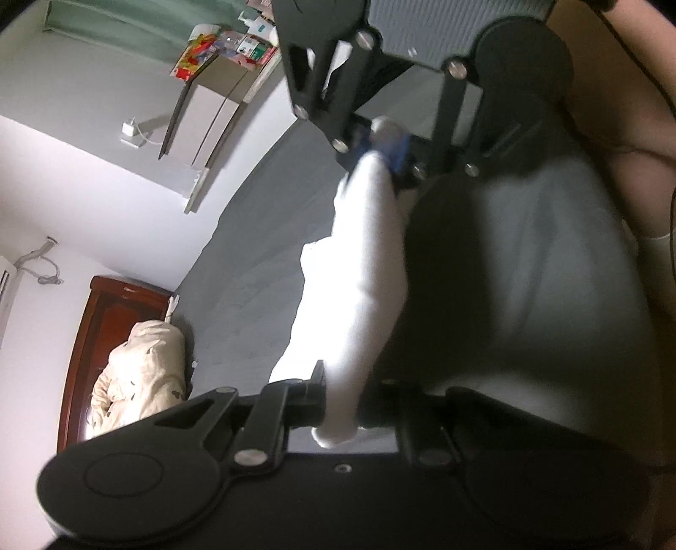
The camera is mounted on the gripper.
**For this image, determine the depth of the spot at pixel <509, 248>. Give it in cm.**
16.9 cm

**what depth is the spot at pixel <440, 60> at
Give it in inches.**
3.8 in

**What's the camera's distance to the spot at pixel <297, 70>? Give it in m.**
0.115 m

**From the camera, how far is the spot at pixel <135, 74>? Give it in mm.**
889 mm

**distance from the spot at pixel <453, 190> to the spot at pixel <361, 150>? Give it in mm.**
104 mm

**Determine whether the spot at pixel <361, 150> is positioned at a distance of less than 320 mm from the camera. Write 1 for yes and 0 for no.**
1

